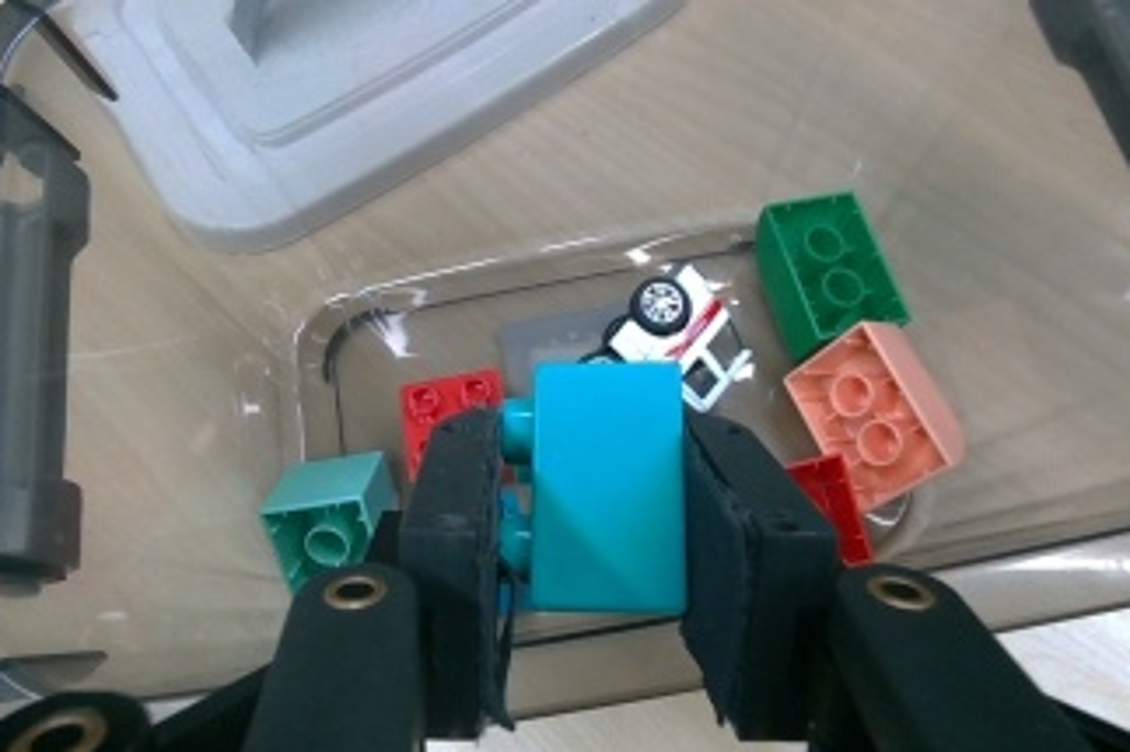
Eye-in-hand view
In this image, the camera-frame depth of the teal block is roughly nine centimetres.
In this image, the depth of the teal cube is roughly twenty-two centimetres.
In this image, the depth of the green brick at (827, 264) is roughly twenty-four centimetres.
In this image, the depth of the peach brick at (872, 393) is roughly twenty-two centimetres.
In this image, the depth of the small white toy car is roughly twenty-one centimetres.
